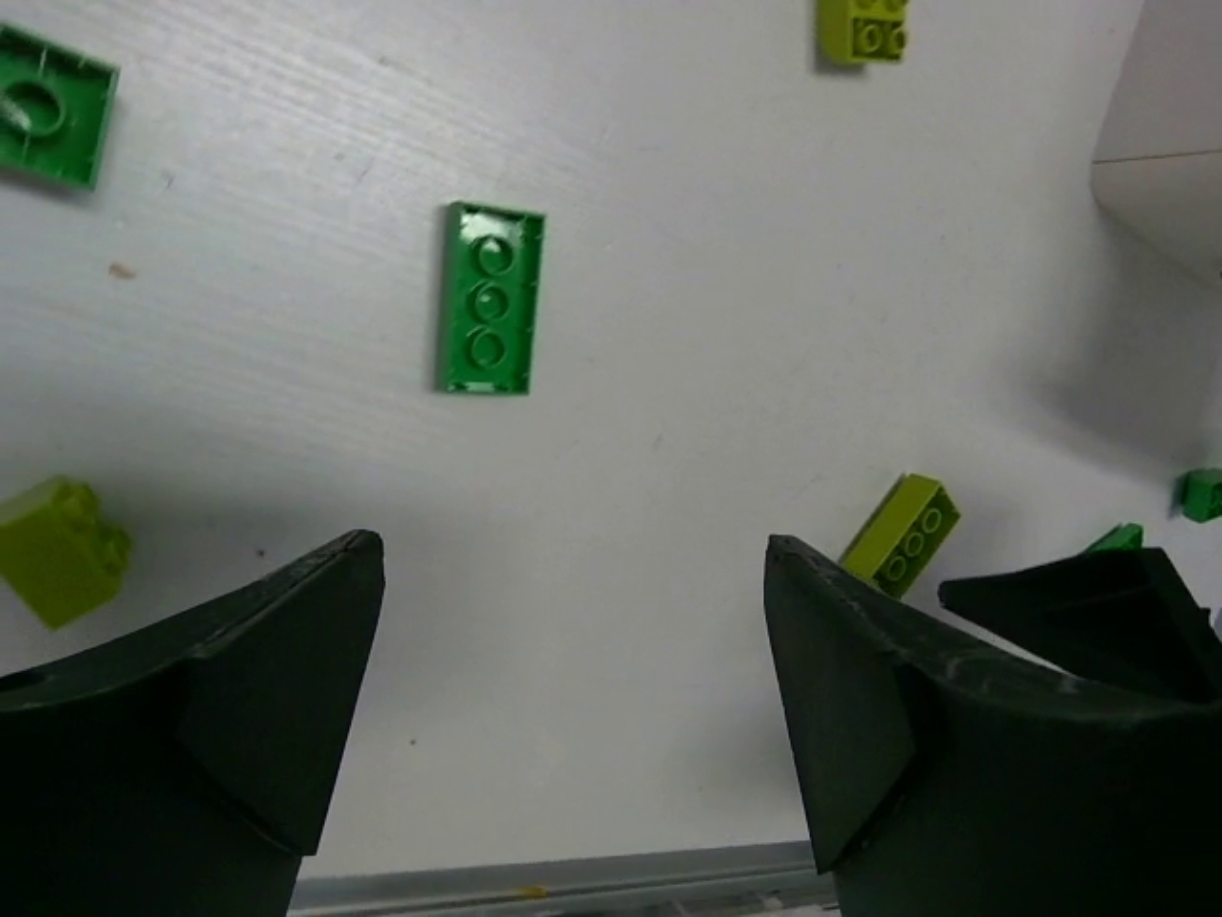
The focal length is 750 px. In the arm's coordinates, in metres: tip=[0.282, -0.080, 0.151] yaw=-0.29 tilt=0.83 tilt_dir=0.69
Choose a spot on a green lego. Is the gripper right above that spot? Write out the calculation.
Green lego: pixel (58, 94)
Spot straight below the gripper: (381, 439)
Gap right in the picture ≈ -0.080 m
Gap up in the picture ≈ 0.097 m
Picture right, in the arm's axes = (cos(yaw), sin(yaw)) = (cos(-0.29), sin(-0.29)) = (0.958, -0.286)
Picture up, in the arm's axes = (-sin(yaw), cos(yaw)) = (0.286, 0.958)
Move = gap right * picture right + gap up * picture up = -0.080 * (0.958, -0.286) + 0.097 * (0.286, 0.958) = (-0.049, 0.116) m
Target = tip + move = (0.282, -0.080) + (-0.049, 0.116) = (0.233, 0.036) m
Length of the move = sqrt((-0.049)^2 + 0.116^2) = 0.126 m
Lined up (within 0.02 m)? 0.126 >= 0.02, so no
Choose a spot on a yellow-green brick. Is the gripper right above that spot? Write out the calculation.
Yellow-green brick: pixel (913, 520)
Spot straight below the gripper: (381, 439)
Gap right in the picture ≈ 0.258 m
Gap up in the picture ≈ -0.063 m
Picture right, in the arm's axes = (cos(yaw), sin(yaw)) = (cos(-0.29), sin(-0.29)) = (0.958, -0.286)
Picture up, in the arm's axes = (-sin(yaw), cos(yaw)) = (0.286, 0.958)
Move = gap right * picture right + gap up * picture up = 0.258 * (0.958, -0.286) + (-0.063) * (0.286, 0.958) = (0.229, -0.134) m
Target = tip + move = (0.282, -0.080) + (0.229, -0.134) = (0.511, -0.214) m
Length of the move = sqrt(0.229^2 + (-0.134)^2) = 0.265 m
Lined up (within 0.02 m)? 0.265 >= 0.02, so no
